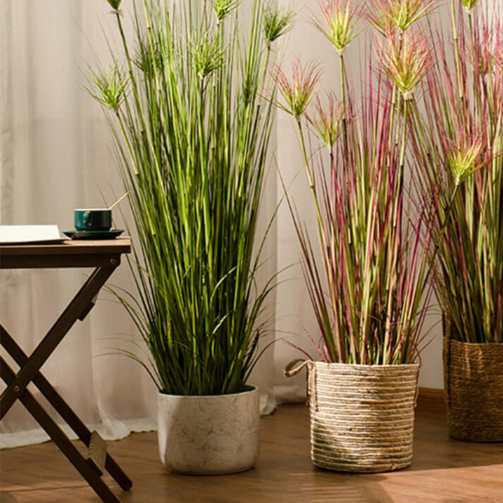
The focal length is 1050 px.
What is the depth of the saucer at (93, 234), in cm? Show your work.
Opposite edges: (64, 235), (124, 232)
Real size ≈ 14.4 cm
Apparent size = sqrt((124 - 64)^2 + (235 - 232)^2) = 60 px
Depth = focal length * real size / apparent size = 1050 * 14.4 / 60 = 252.0 cm
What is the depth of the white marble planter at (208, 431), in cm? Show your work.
Opposite edges: (157, 431), (259, 431)
Real size ≈ 27.1 cm
Apparent size = 259 - 157 = 102 px
Depth = focal length * real size / apparent size = 1050 * 27.1 / 102 = 279.0 cm
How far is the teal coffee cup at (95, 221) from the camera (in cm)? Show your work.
Opposite edges: (74, 221), (112, 219)
Real size ≈ 9.2 cm
Apparent size = sqrt((112 - 74)^2 + (221 - 219)^2) = 38 px
Depth = focal length * real size / apparent size = 1050 * 9.2 / 38 = 254.2 cm
